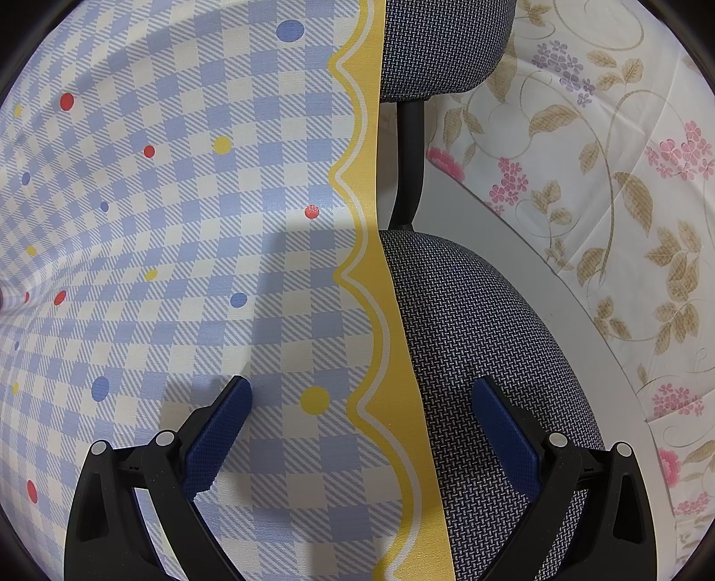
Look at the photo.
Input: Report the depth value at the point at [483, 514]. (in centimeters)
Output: The depth is 8.0 centimeters.
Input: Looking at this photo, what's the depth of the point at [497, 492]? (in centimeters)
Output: It's 8.5 centimeters away.
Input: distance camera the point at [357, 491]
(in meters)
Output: Depth: 0.089 meters.
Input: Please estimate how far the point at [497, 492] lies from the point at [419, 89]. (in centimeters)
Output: About 22.0 centimeters.
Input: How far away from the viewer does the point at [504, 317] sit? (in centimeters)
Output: 13.8 centimeters or so.
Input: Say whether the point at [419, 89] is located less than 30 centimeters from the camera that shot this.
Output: Yes
